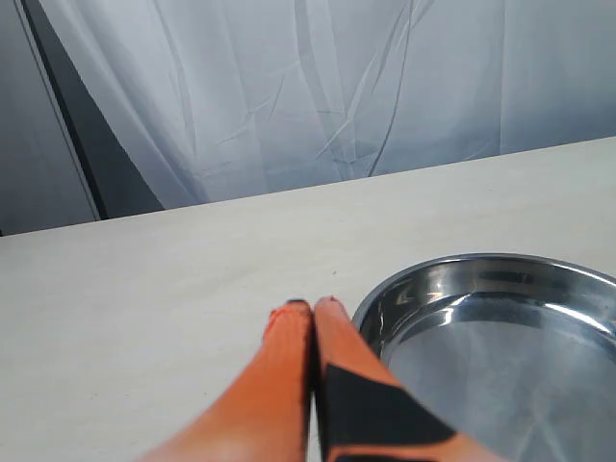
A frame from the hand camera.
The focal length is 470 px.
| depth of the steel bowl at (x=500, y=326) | 40 cm |
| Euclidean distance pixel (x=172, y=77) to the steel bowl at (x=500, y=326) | 57 cm |
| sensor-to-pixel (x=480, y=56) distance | 75 cm |
